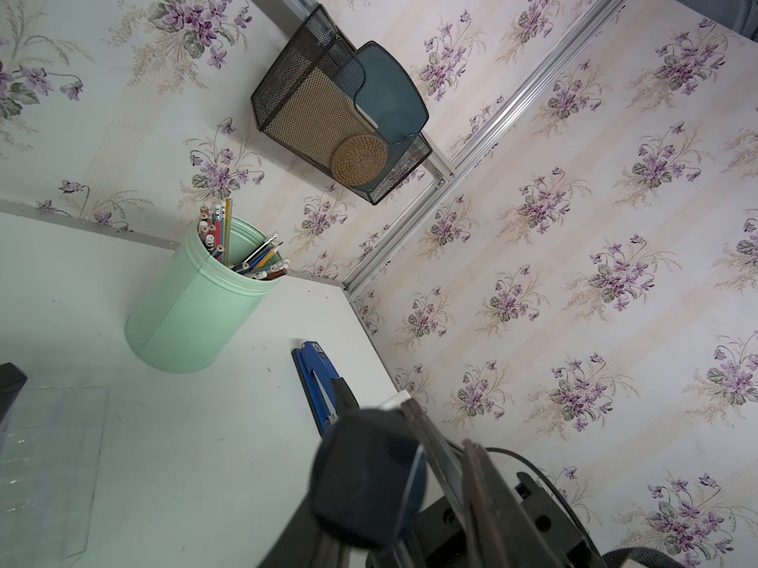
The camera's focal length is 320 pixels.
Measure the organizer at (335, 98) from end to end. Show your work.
Physical span ≈ 27.2 cm
Opposite edges: (276, 59), (425, 158)
Span in the image = sqrt((425 - 276)^2 + (158 - 59)^2) = 179 px
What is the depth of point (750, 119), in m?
0.581
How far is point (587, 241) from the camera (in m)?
0.674
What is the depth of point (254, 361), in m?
0.475
